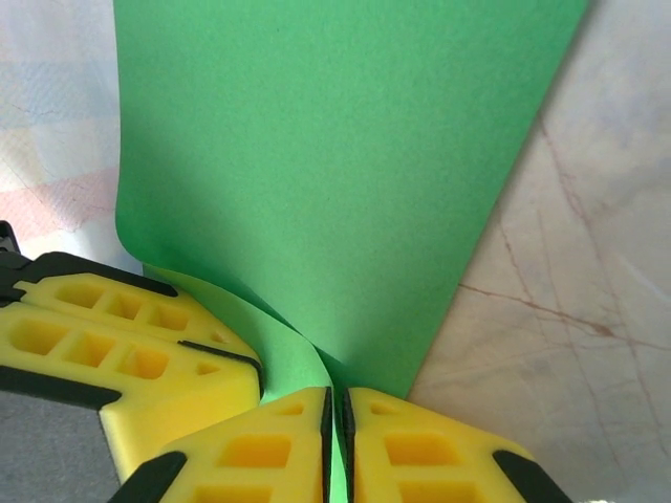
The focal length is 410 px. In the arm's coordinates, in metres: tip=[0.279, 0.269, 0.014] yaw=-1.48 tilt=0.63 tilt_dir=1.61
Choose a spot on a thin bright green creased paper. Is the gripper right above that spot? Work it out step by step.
Thin bright green creased paper: pixel (320, 149)
Spot straight below the gripper: (340, 404)
Gap right in the picture ~ -0.006 m
Gap up in the picture ~ 0.056 m
Picture right, in the arm's axes = (cos(yaw), sin(yaw)) = (cos(-1.48), sin(-1.48)) = (0.091, -0.996)
Picture up, in the arm's axes = (-sin(yaw), cos(yaw)) = (0.996, 0.091)
Move = gap right * picture right + gap up * picture up = -0.006 * (0.091, -0.996) + 0.056 * (0.996, 0.091) = (0.055, 0.011) m
Goal = tip + move = (0.279, 0.269) + (0.055, 0.011) = (0.334, 0.280) m
Distance to move = sqrt(0.055**2 + 0.011**2) = 0.056 m
Lined up (within 0.02 m)? 0.056 >= 0.02, so no
